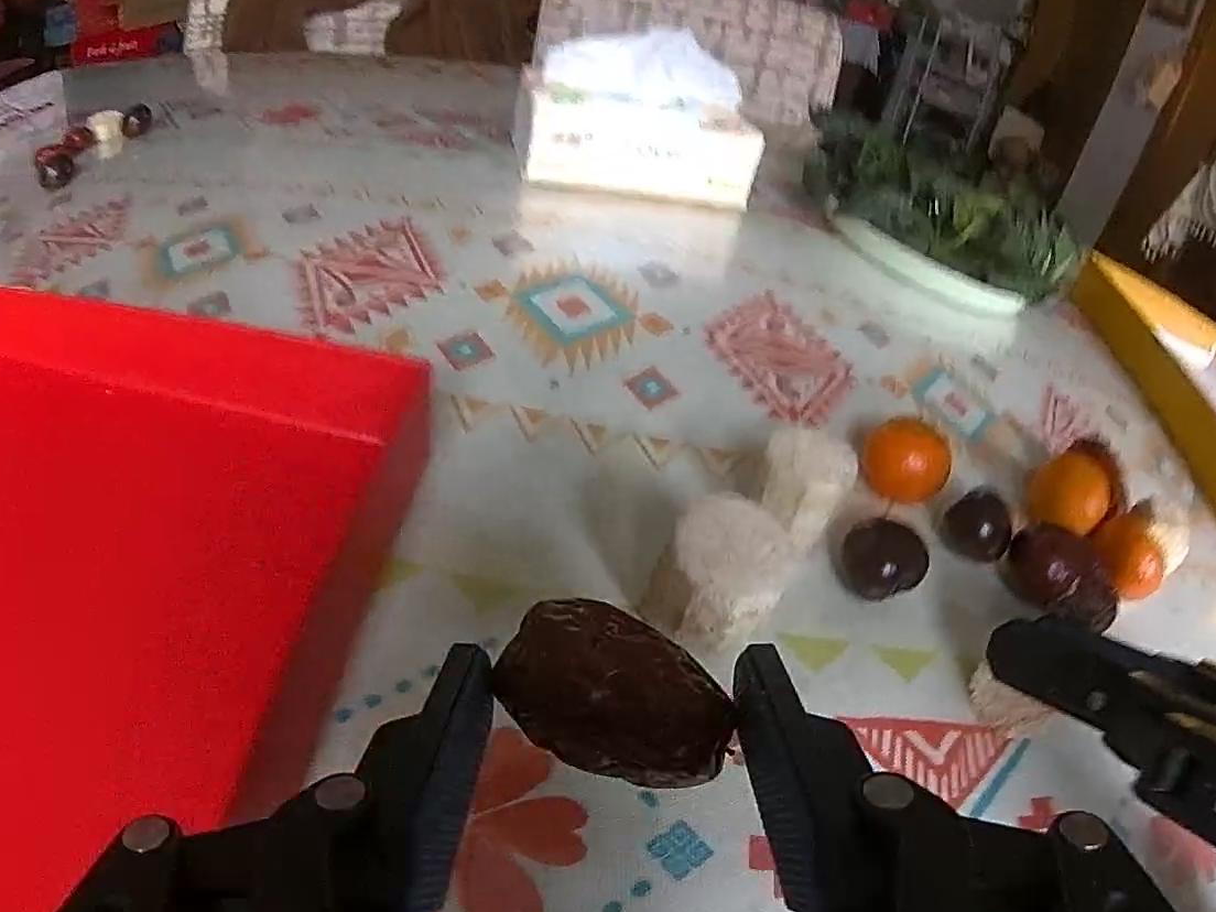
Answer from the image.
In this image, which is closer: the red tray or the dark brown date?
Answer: the dark brown date
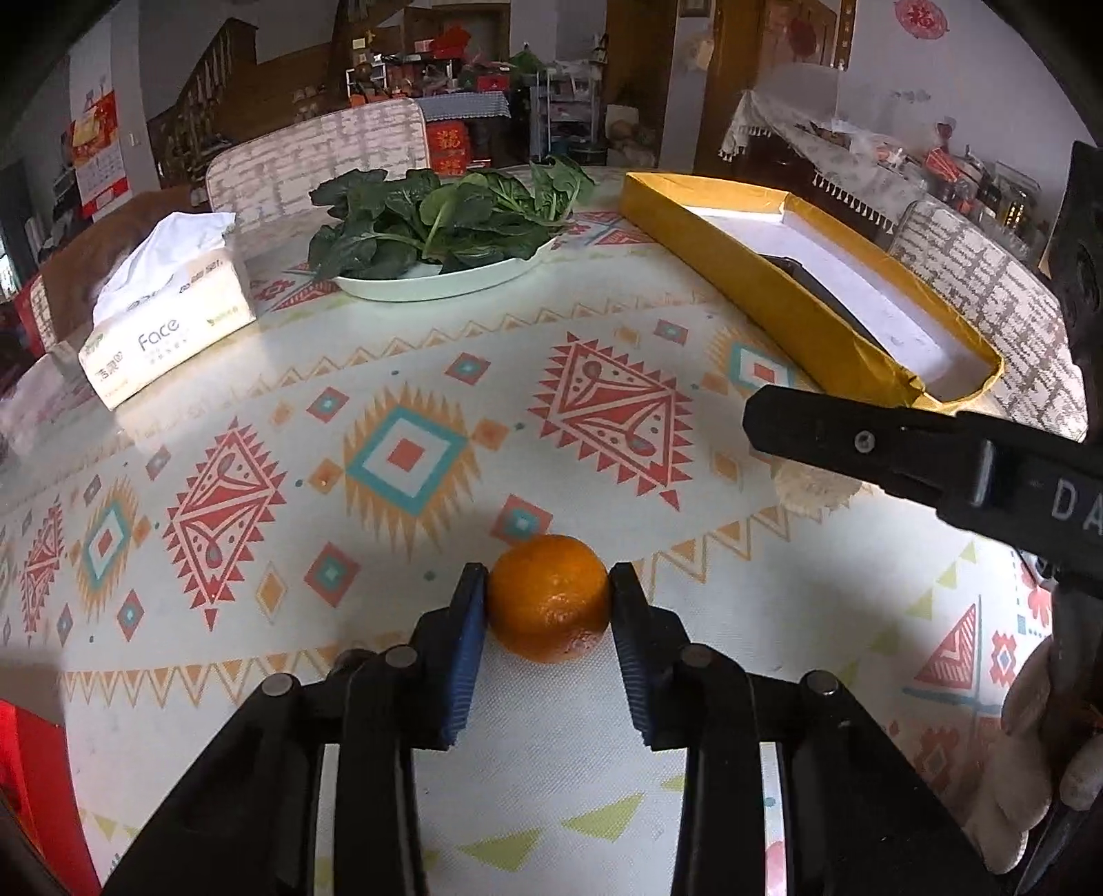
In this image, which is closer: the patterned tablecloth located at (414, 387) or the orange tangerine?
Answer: the orange tangerine
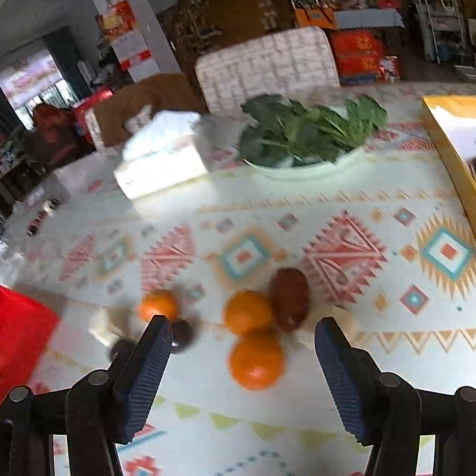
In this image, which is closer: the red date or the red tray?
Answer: the red date
